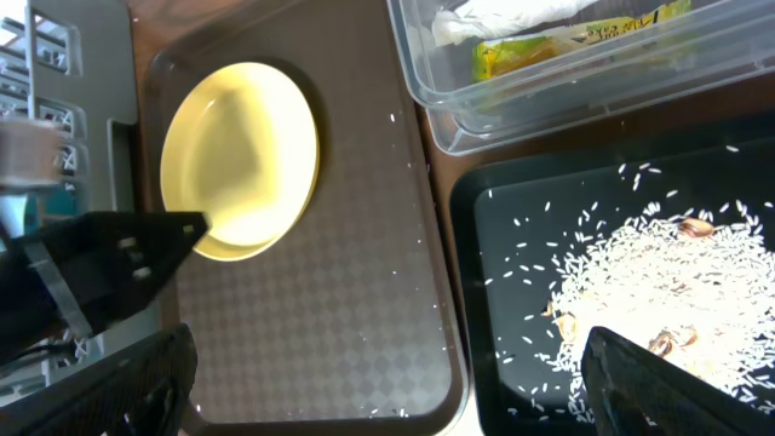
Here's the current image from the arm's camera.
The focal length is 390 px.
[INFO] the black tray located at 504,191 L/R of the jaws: right
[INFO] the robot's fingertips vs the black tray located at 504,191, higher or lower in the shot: lower
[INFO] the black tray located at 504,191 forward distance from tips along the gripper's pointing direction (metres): 0.197
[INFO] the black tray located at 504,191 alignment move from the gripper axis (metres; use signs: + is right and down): (0.086, 0.032)
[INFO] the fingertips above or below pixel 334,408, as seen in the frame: above
